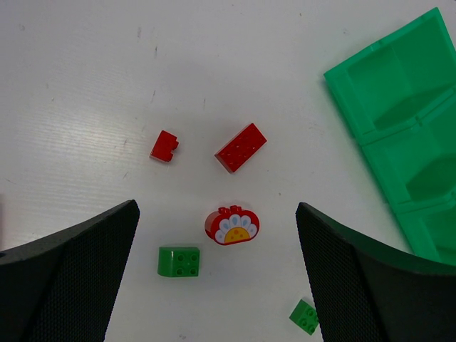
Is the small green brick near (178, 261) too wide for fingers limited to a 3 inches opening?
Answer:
No.
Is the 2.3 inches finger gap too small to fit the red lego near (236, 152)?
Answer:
No.
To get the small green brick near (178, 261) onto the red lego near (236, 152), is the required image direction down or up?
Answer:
Up.
